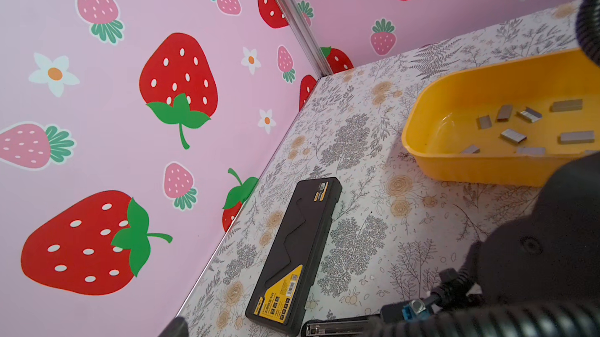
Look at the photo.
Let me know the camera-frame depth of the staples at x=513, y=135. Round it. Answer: ~37 cm.
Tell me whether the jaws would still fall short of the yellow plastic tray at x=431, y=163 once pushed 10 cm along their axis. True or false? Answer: True.
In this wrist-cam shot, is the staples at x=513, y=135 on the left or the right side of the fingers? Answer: Right.
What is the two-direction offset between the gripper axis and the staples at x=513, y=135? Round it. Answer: Right 32 cm / down 4 cm.
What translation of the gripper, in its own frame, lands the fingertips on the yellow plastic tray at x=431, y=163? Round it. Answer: Right 21 cm / down 7 cm / forward 27 cm.
